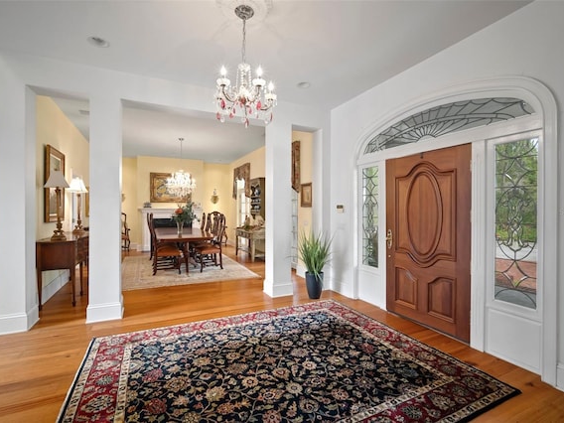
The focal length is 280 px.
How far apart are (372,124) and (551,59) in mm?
1851

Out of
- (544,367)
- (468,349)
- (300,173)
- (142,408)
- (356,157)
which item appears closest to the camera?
(142,408)

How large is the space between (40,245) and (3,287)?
60 centimetres

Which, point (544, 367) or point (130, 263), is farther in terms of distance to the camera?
point (130, 263)

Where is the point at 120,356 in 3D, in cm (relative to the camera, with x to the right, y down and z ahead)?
(-140, 126, 244)

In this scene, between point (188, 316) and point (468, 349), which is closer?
point (468, 349)

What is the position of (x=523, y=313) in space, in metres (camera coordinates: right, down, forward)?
(1.99, 0.84, 2.38)

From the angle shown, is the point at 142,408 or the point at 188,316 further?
the point at 188,316

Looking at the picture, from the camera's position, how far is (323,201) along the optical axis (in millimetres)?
4650

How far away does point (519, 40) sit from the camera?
92.9 inches

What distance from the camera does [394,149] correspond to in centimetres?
360

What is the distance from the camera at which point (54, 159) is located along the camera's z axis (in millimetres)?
4160

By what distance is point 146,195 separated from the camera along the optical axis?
8852 millimetres

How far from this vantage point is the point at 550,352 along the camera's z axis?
2.13 metres

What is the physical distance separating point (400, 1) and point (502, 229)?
6.88 feet

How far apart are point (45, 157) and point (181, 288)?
8.83 feet

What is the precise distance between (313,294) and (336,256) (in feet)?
2.51

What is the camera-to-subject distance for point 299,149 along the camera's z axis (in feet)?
19.3

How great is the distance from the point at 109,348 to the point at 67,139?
4.15 metres

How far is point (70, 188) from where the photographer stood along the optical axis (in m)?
4.45

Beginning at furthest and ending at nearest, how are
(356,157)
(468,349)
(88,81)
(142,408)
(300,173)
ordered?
(300,173), (356,157), (88,81), (468,349), (142,408)

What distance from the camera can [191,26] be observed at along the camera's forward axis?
99.5 inches

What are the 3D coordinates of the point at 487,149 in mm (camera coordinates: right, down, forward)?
(1871, -568, 2627)
